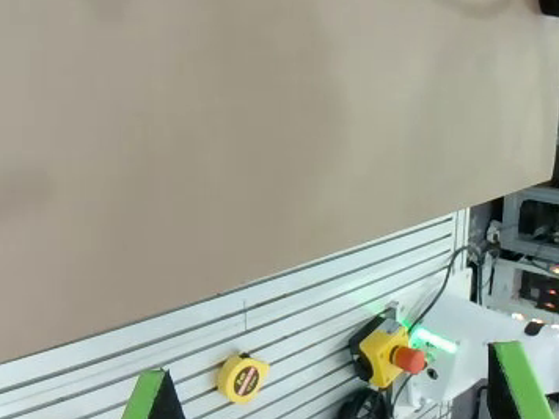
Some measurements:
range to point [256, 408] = 738 mm
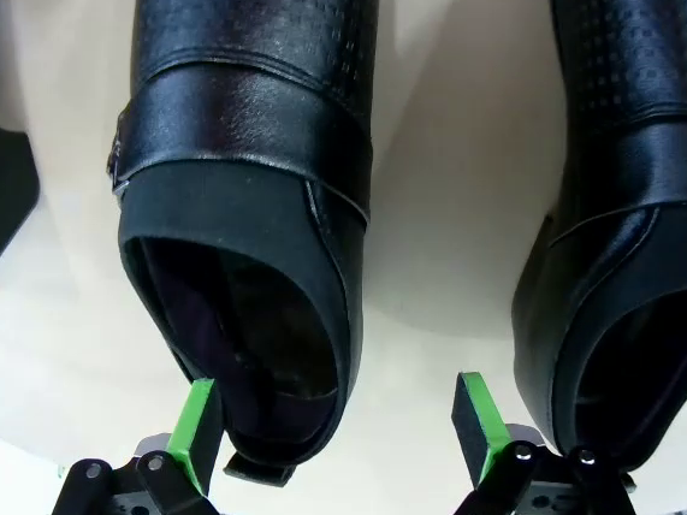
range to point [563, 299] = 118 mm
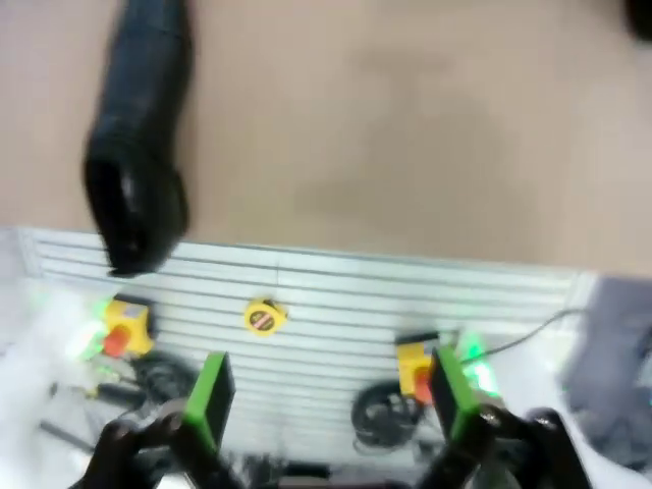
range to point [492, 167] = 317 mm
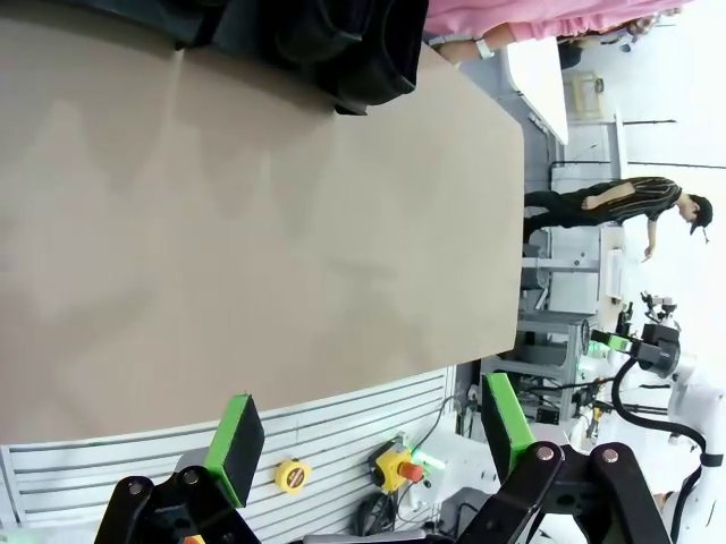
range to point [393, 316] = 635 mm
